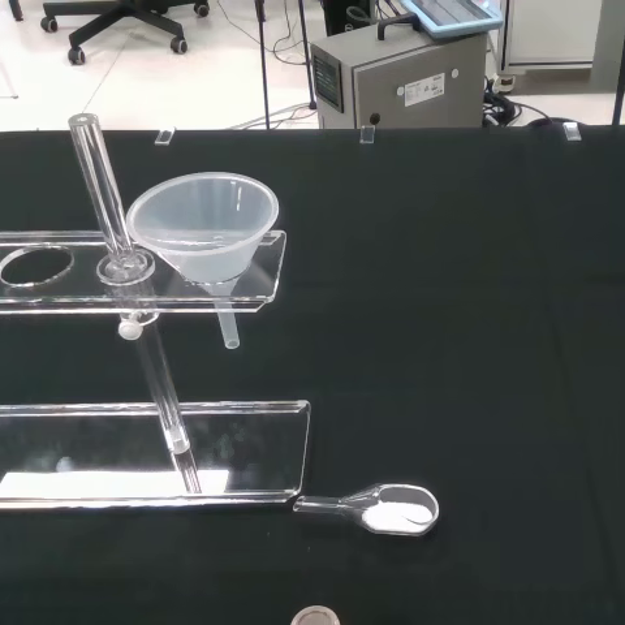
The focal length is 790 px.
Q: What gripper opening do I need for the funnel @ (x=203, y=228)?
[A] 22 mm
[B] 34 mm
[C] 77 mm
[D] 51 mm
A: [C] 77 mm
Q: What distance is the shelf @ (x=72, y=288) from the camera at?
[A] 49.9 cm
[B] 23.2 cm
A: [A] 49.9 cm
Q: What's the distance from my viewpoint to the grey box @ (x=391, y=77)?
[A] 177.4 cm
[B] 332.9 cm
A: [A] 177.4 cm
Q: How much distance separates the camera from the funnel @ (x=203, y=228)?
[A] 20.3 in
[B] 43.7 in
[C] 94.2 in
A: [A] 20.3 in
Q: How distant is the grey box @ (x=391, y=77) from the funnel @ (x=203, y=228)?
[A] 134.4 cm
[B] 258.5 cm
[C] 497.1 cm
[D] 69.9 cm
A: [A] 134.4 cm
